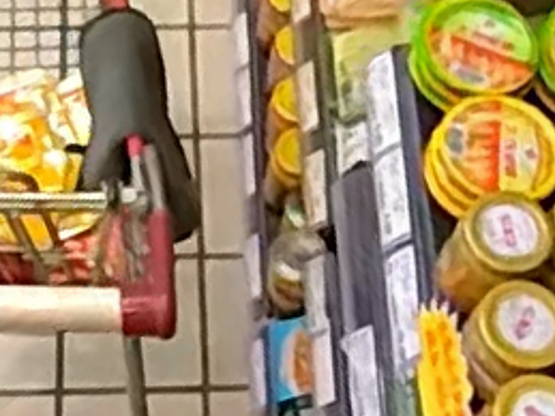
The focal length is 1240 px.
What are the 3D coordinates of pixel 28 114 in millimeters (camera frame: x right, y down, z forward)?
(-263, -99, 1296)

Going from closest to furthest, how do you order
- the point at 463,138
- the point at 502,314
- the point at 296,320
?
the point at 502,314, the point at 463,138, the point at 296,320

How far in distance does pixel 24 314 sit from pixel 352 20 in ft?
2.815

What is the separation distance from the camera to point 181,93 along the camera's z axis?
1973mm

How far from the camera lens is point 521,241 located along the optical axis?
2.917 ft

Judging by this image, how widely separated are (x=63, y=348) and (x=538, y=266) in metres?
0.949

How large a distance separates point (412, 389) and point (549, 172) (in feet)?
0.640

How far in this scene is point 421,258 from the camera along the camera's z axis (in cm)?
98.2

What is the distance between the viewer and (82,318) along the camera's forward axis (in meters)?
0.728

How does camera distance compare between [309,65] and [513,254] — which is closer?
[513,254]

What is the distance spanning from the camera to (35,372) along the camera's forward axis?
1.704 metres

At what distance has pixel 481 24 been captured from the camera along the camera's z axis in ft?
3.352

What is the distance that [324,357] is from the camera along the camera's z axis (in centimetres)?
140.0

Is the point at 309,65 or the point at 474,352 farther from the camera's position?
the point at 309,65

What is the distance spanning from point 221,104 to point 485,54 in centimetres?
96.7

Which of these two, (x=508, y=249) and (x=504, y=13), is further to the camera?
(x=504, y=13)

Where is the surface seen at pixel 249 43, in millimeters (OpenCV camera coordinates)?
(-40, -234, 1777)

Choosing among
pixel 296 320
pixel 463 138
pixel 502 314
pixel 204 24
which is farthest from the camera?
pixel 204 24

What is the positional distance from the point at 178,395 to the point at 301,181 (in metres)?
0.373

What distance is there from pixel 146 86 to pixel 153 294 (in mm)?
282

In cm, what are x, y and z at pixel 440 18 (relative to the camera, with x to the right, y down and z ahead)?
(13.2, -15.4, 102.5)

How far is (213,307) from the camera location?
1790mm

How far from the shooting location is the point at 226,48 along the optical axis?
1.963 m
